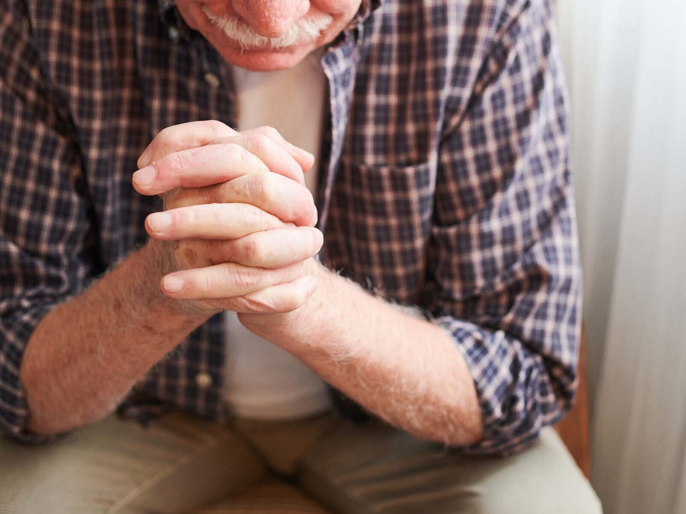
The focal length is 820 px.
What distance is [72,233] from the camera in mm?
1049

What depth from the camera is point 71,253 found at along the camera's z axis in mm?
1057

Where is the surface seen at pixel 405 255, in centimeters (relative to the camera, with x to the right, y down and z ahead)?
(8, 0, 109)

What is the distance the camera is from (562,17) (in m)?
1.48

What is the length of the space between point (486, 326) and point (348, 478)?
29cm

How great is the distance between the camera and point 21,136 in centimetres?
102

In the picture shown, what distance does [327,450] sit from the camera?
117 centimetres

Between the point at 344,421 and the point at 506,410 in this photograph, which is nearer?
the point at 506,410

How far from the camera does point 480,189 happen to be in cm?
105

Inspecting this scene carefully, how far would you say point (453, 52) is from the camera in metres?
1.04

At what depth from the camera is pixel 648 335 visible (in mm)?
1223

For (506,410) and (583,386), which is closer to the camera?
(506,410)

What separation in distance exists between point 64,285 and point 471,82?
1.90 ft

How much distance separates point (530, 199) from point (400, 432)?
0.37 m

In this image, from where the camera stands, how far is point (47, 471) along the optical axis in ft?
3.36

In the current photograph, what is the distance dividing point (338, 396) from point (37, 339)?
0.41 metres

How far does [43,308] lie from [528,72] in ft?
2.22

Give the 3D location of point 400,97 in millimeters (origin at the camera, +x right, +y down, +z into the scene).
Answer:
(74, -206, 1060)

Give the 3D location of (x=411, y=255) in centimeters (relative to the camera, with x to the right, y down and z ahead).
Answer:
(9, 0, 109)

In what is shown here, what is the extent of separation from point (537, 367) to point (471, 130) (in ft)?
1.02
